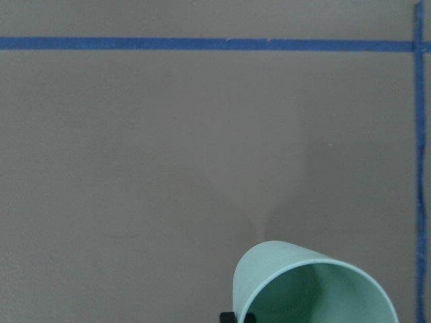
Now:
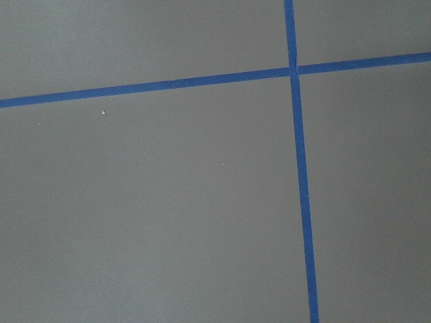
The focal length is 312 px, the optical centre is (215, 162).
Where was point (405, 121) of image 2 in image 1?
[86, 127]
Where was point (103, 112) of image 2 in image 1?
out of view
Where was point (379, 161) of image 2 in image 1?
[47, 180]
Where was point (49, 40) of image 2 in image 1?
out of view
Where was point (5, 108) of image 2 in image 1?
out of view
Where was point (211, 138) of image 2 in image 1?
out of view
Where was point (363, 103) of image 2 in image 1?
[30, 98]
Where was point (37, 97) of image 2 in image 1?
out of view
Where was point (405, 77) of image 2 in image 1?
[89, 67]
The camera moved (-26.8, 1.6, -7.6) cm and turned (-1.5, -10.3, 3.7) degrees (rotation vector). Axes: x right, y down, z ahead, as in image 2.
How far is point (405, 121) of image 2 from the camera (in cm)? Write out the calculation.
Match in image 1: (86, 127)
Lens distortion: small
Without the rotation = (86, 127) rotated by (1.5, 10.3, -3.7) degrees = (145, 127)
Disparity in x = 145 - 405 = -260 px
Pixels from centre = 145 - 215 = -70 px
Depth = (focal length × move right - pixels from centre × move ahead) / disparity = (312 × (-26.8) - (-70) × (-7.6)) / (-260) = (-8361.6 - 532) / (-260) = -8893.6 / (-260) = 34.2 cm
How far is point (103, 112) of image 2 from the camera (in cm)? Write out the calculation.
Match in image 1: out of view, so can't triangulate
Estimated depth ≈ 37.4 cm
